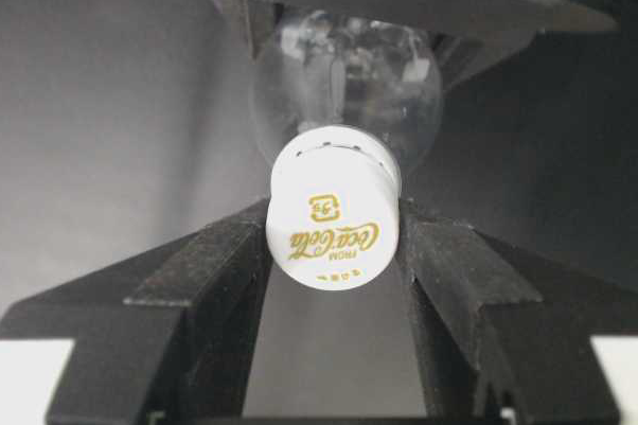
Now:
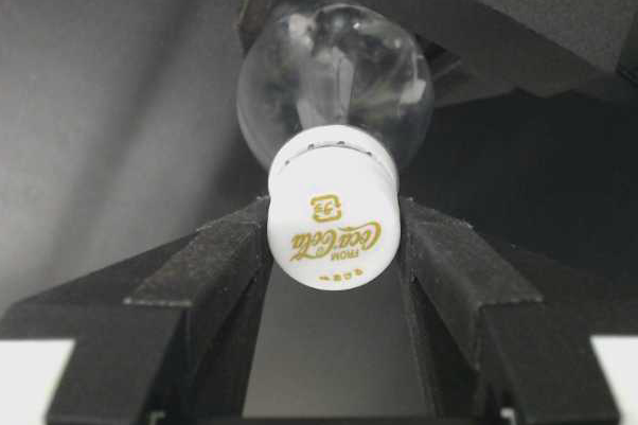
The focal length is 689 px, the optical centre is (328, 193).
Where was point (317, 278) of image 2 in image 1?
[315, 277]
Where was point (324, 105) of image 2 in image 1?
[318, 110]
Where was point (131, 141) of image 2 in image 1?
[194, 185]
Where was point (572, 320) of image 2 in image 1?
on the gripper
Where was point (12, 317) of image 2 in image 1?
on the gripper
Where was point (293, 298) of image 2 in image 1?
[383, 301]
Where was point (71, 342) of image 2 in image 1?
on the gripper
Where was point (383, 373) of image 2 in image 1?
hidden
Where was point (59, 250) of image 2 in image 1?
hidden
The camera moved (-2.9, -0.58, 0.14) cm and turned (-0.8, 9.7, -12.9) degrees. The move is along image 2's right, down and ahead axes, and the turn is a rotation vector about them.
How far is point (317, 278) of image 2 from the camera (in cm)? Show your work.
Match in image 1: (315, 277)
Lens distortion: small
Corrected for the turn = (315, 277) rotated by (0.8, -9.7, 12.9) degrees = (180, 251)
Shift in x = 180 - 317 = -137 px
Pixels from centre = 180 - 328 = -148 px
Depth = (focal length * move right - pixels from centre * move ahead) / shift = (689 * (-2.9) - (-148) * 0.14) / (-137) = (-1998.1 - (-20.72)) / (-137) = -1977.38 / (-137) = 14.4 cm
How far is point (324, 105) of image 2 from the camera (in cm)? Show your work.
Match in image 1: (318, 110)
Lens distortion: small
Corrected for the turn = (318, 110) rotated by (0.8, -9.7, 12.9) degrees = (221, 86)
Shift in x = 221 - 324 = -103 px
Pixels from centre = 221 - 328 = -107 px
Depth = (focal length * move right - pixels from centre * move ahead) / shift = (689 * (-2.9) - (-107) * 0.14) / (-103) = (-1998.1 - (-14.98)) / (-103) = -1983.12 / (-103) = 19.3 cm
